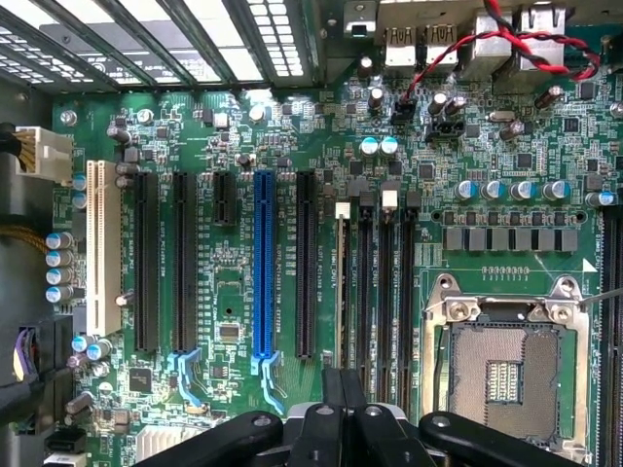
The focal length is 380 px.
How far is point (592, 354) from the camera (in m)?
0.180
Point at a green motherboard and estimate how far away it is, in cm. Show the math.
Position in the image: (380, 233)
Edge pixels: (120, 270), (600, 268)
Apparent span = sqrt((600 - 120)^2 + (270 - 268)^2) = 480 px
True span ≈ 23.7 cm
Depth = focal length * true span / apparent span = 380 * 23.7 / 480 = 18.8 cm
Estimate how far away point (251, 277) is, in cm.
19.4
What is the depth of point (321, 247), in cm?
19.0
